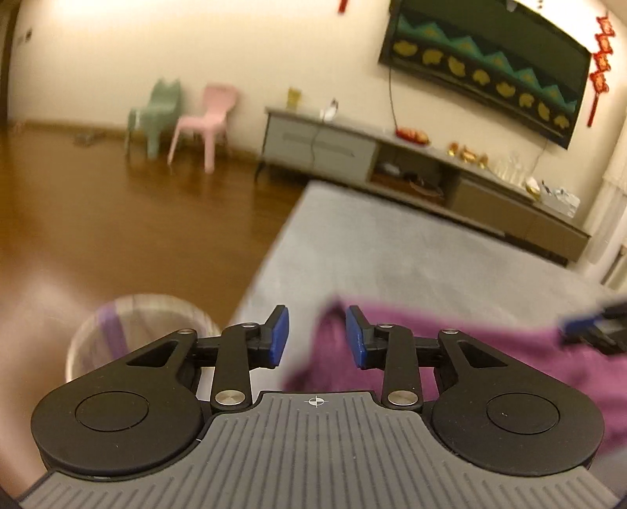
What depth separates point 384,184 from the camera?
163.0 centimetres

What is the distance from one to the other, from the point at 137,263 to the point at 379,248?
0.888m

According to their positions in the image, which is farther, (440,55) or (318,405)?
(440,55)

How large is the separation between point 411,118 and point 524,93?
0.827 metres

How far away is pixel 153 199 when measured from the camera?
1.290m

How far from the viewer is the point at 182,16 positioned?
152.2 centimetres

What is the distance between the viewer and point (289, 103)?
177.7cm

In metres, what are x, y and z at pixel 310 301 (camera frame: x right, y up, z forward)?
(-0.011, -0.060, 0.318)

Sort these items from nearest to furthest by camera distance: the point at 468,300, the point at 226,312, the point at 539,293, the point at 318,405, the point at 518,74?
1. the point at 318,405
2. the point at 468,300
3. the point at 539,293
4. the point at 226,312
5. the point at 518,74

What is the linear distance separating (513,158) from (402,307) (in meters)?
1.838

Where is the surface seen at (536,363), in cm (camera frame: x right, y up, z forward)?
(27.8, -15.0, 28.1)

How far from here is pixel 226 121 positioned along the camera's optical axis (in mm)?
1909

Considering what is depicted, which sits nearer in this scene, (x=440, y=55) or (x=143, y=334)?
(x=143, y=334)

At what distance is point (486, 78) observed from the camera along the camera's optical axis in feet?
4.553

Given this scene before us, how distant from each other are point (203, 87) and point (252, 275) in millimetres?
1621

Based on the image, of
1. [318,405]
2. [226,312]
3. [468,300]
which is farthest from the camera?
[226,312]

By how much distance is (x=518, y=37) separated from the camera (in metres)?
1.176

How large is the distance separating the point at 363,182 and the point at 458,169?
1.888ft

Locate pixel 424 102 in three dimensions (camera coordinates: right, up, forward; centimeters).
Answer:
(66.8, 92.7, 164.6)

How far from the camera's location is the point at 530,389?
56 millimetres

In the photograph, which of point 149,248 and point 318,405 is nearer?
point 318,405

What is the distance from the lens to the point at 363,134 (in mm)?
1497

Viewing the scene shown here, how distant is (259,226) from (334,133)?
67.3 cm
